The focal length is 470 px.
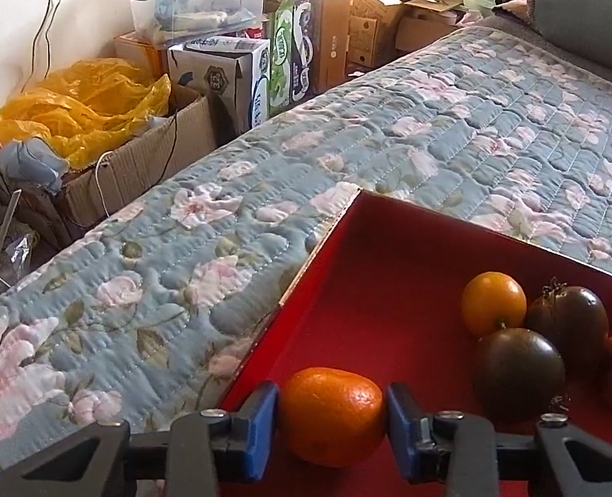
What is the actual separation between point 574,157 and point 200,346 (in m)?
0.324

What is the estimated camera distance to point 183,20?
97.7cm

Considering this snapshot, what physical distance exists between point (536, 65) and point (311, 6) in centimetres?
104.0

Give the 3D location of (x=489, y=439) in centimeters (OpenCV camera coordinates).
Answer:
(3.7, 3.9, 8.4)

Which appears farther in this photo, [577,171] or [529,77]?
[529,77]

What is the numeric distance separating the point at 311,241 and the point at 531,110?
28.4cm

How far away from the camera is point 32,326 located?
7.66 inches

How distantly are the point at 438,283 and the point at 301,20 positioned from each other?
4.363ft

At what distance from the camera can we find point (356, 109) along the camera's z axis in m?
0.360

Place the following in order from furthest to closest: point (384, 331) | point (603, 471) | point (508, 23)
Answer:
point (508, 23) > point (384, 331) > point (603, 471)

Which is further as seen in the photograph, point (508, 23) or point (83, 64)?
point (83, 64)

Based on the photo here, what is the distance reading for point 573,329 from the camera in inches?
6.60

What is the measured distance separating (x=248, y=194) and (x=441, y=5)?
1701 mm

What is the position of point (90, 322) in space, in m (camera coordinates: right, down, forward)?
(-0.100, 0.032, 0.198)

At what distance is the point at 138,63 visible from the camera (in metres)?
1.030

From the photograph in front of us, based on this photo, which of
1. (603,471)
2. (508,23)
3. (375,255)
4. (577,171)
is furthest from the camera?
(508,23)

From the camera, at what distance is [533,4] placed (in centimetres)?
57.3

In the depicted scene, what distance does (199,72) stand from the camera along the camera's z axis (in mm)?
954

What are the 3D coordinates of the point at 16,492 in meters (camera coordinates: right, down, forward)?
(-0.051, 0.041, 0.061)

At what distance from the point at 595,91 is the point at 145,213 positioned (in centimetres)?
50.9

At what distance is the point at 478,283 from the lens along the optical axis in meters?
0.193

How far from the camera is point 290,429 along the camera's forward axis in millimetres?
128

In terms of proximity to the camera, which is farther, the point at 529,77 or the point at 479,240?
the point at 529,77
